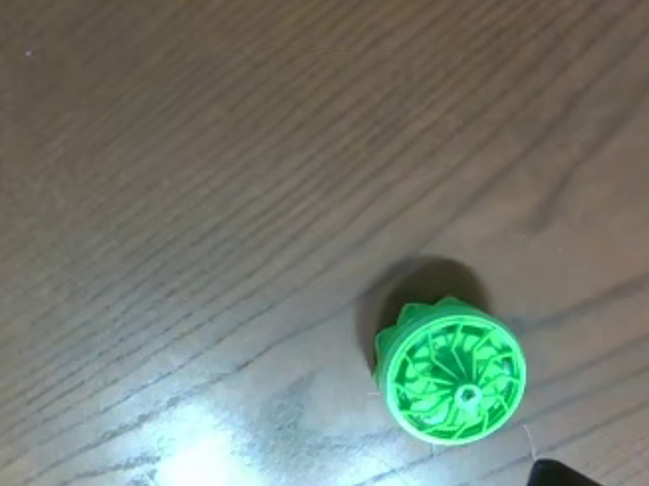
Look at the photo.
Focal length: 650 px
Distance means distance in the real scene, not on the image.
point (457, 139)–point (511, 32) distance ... 4.0 centimetres
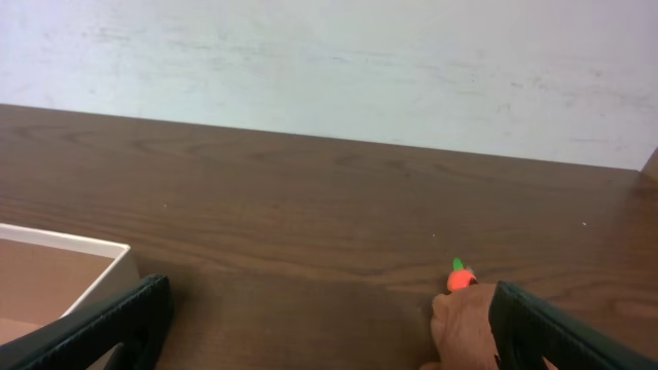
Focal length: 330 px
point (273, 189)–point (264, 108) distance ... 20.8 centimetres
